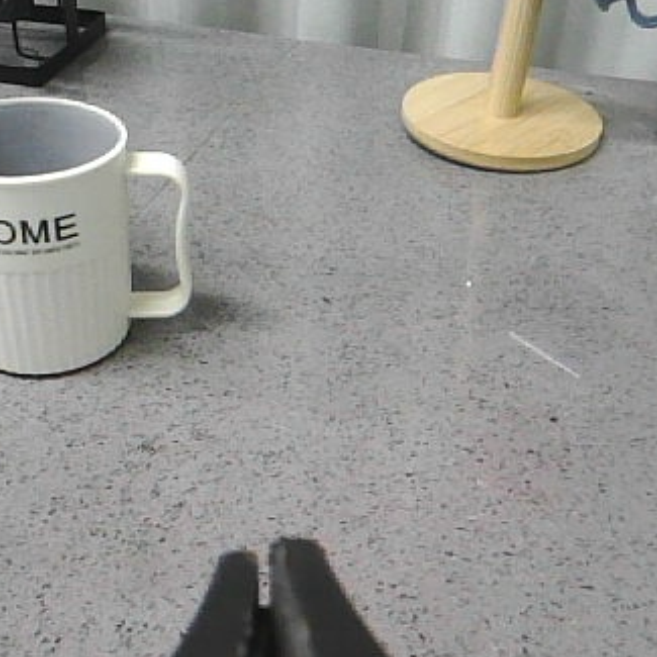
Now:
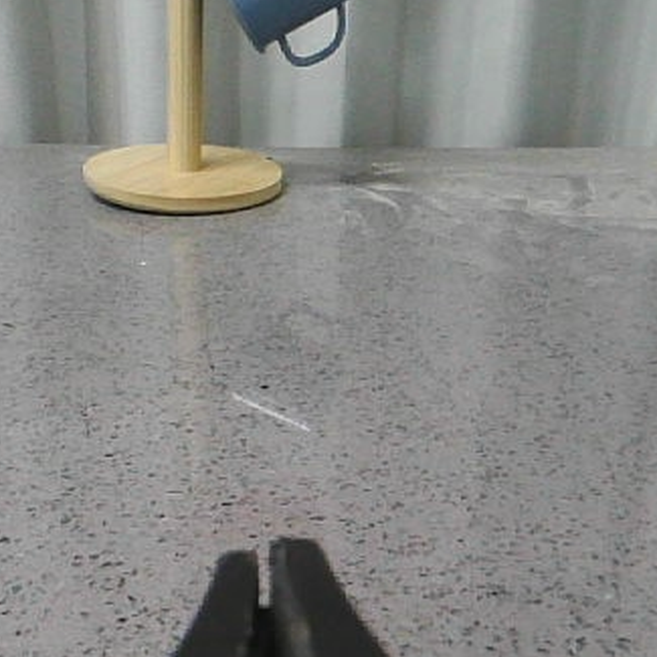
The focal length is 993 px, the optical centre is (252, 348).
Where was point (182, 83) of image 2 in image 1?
[516, 31]
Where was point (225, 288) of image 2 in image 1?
[526, 281]
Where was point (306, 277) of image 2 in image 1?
[608, 279]
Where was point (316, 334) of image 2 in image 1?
[610, 358]
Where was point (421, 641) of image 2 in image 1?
out of view
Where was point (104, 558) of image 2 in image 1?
[400, 589]
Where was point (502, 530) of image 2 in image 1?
out of view
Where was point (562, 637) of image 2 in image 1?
out of view
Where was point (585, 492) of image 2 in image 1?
out of view
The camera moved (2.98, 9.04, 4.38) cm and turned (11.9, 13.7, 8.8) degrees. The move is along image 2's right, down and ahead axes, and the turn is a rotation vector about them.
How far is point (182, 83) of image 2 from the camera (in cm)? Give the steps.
Match in image 1: (516, 31)
Lens distortion: small
Corrected for the turn = (516, 31) rotated by (-11.9, -13.7, -8.8) degrees = (234, 237)
Disparity in y = 237 − 83 = 154 px
Pixels from centre = 237 − 348 = -111 px
Depth = (focal length × move down − pixels from centre × move ahead) ÷ disparity = (993 × 9.04 − (-111) × 4.38) ÷ 154 = (8976.72 − (-486.18)) ÷ 154 = 9462.9 ÷ 154 = 61.4 cm
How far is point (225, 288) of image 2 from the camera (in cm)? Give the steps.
Match in image 1: (526, 281)
Lens distortion: small
Corrected for the turn = (526, 281) rotated by (-11.9, -13.7, -8.8) degrees = (285, 465)
Disparity in y = 465 − 288 = 177 px
Pixels from centre = 465 − 348 = 117 px
Depth = (focal length × move down − pixels from centre × move ahead) ÷ disparity = (993 × 9.04 − 117 × 4.38) ÷ 177 = (8976.72 − 512.46) ÷ 177 = 8464.26 ÷ 177 = 47.8 cm
